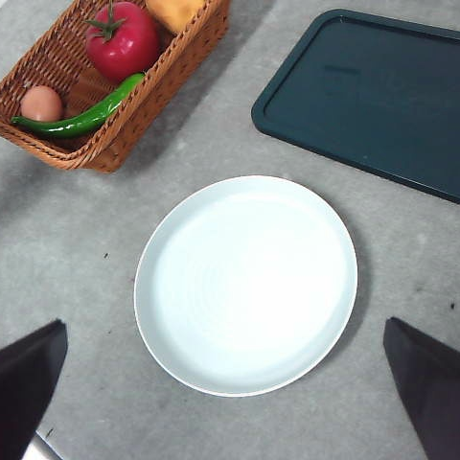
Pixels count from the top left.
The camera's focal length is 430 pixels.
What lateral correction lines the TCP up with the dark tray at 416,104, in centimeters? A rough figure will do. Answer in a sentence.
For the fingers to line up with the dark tray at 416,104, the hand should shift 17 cm to the right.
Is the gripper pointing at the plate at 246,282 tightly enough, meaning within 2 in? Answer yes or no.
no
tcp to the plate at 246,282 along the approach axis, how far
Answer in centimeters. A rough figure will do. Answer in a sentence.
Along where the gripper points, the separation between its tips and the plate at 246,282 is 22 cm.
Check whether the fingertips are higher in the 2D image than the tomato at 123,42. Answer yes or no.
No.
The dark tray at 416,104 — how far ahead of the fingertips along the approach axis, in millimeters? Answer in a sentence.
The gripper's remaining advance to be level with the dark tray at 416,104 is 291 mm.
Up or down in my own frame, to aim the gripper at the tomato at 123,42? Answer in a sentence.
In the end effector's frame, pointing straight at the tomato at 123,42 requires the gripper to move up.
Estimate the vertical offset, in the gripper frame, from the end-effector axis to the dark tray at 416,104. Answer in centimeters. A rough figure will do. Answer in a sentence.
The TCP, moving up or down in the gripper frame to center on the dark tray at 416,104, needs to go 4 cm up.
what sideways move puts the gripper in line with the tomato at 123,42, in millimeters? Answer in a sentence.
The off-center distance of the tomato at 123,42 from the gripper centerline is 108 mm to the left.
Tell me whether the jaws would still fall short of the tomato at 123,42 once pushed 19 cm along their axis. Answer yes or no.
yes
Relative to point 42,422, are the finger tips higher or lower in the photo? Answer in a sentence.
The finger tips are higher in the photo.
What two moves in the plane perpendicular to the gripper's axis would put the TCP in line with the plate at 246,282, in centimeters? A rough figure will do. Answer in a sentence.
To line the gripper up with the plate at 246,282 in its own frame, it should move 2 cm to the right and 10 cm down.
